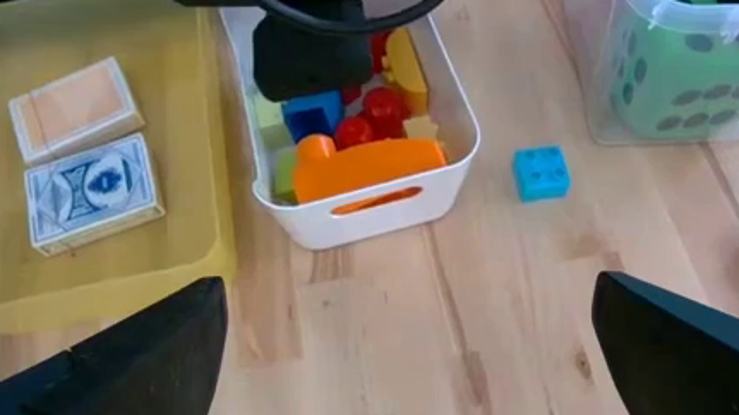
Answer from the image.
Does the straight-line distance between the gripper's fingertips and the orange block @ (333, 172) exceed 20 cm?
yep
Left or right: in which direction does the small blue block @ (542, 179) need to move to be horizontally centred, with the camera kept still?
left
